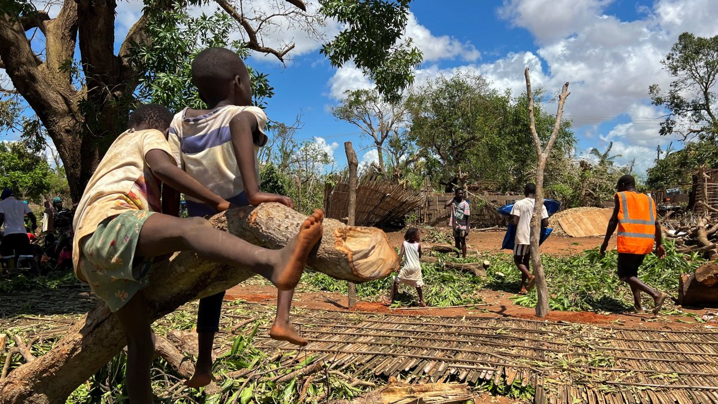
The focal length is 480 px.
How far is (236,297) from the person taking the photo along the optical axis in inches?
286

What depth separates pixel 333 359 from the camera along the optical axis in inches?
154

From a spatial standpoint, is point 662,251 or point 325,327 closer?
point 325,327

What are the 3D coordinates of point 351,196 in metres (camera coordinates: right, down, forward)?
(-0.11, -0.08, 6.69)

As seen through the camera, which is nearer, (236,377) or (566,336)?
(236,377)

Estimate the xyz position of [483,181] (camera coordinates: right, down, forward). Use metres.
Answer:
(5.72, -0.96, 21.89)

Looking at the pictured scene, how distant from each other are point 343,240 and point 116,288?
102 centimetres

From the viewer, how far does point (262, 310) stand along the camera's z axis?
5.84m

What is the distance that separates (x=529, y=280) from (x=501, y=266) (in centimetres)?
167

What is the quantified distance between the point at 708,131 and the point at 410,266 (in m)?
25.2

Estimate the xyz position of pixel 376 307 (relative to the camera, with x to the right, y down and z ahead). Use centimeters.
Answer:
(24, 151, 680)

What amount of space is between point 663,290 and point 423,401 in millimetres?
5626

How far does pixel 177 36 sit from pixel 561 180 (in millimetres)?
19096

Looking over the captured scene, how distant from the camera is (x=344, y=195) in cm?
1455

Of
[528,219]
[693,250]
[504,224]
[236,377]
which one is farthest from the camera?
[504,224]

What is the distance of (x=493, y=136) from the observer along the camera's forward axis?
78.8ft

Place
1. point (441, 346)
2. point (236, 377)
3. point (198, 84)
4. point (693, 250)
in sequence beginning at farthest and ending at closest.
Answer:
1. point (693, 250)
2. point (441, 346)
3. point (236, 377)
4. point (198, 84)

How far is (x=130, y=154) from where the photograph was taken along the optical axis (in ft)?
6.60

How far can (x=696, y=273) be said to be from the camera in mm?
6098

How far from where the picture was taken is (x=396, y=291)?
7.29 m

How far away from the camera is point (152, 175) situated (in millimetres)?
2051

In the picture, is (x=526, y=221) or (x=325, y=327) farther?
(x=526, y=221)

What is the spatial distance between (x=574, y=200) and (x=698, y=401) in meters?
17.1
